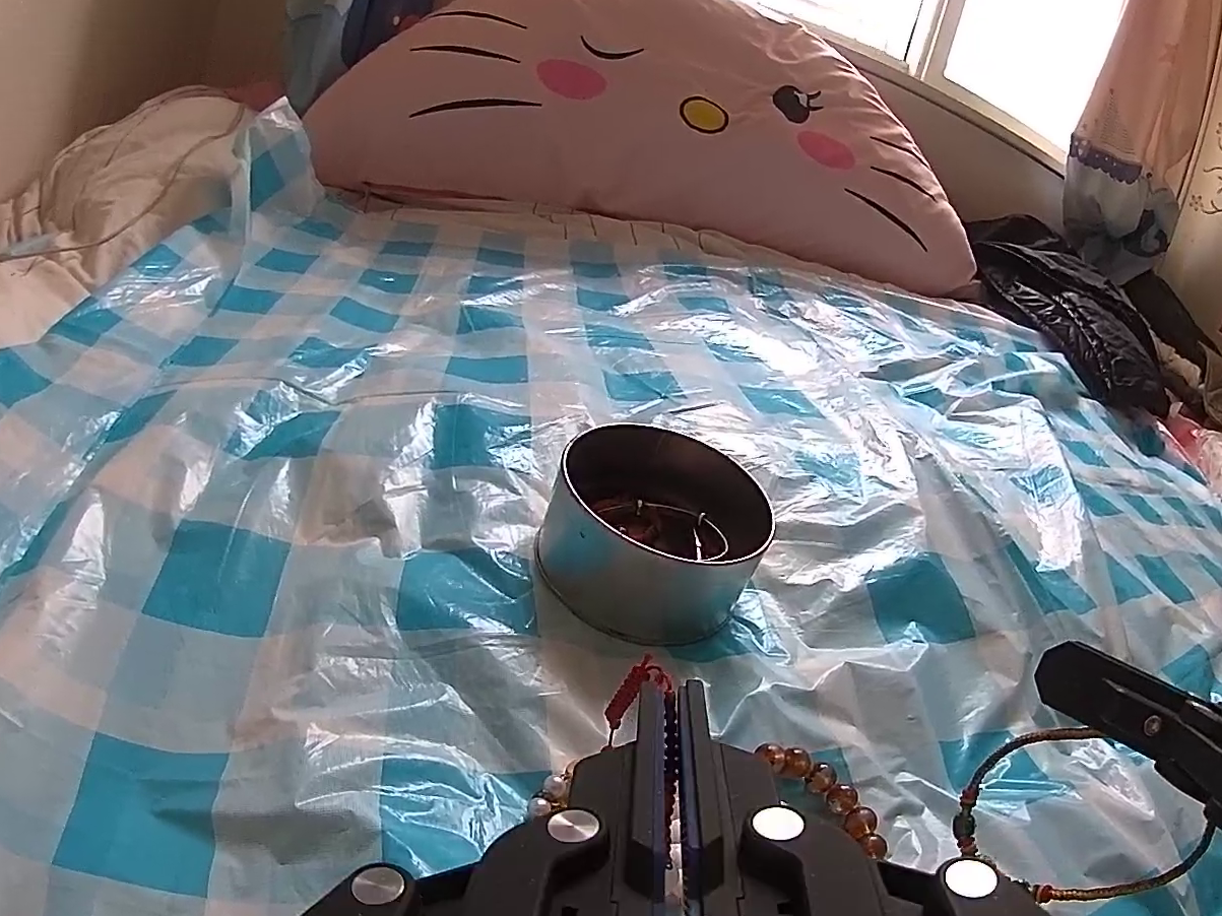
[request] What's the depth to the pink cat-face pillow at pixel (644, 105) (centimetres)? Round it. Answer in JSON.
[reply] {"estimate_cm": 72}
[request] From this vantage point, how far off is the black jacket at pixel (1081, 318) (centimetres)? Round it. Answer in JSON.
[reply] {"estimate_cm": 84}
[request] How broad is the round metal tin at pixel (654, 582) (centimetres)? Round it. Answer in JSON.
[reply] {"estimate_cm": 9}
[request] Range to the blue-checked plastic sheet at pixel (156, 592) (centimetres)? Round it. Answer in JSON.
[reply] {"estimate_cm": 19}
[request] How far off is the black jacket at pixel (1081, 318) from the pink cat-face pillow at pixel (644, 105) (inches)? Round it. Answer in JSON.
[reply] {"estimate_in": 31}
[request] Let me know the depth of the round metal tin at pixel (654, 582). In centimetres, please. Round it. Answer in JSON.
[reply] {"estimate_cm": 24}
